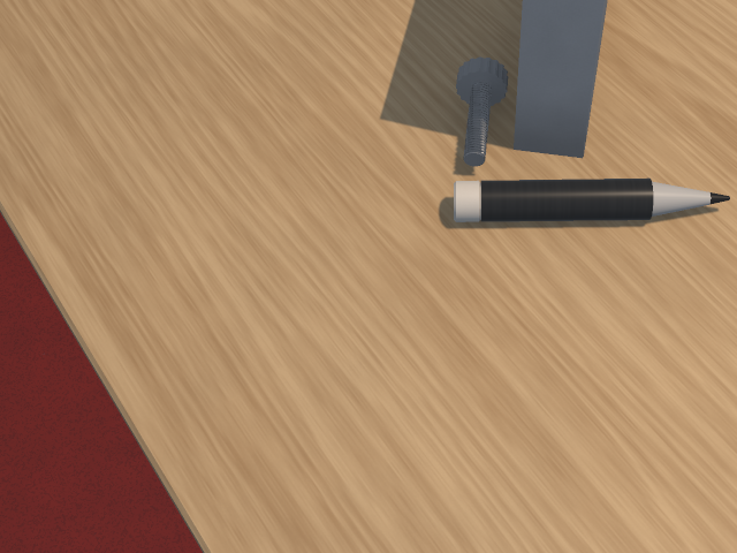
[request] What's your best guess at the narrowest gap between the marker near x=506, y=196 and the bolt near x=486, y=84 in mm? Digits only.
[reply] 12
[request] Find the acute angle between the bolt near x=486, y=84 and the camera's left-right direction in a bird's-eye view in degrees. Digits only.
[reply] 82
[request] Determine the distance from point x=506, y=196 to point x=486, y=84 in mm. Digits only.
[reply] 68
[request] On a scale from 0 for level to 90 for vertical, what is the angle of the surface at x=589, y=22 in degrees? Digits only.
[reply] 90
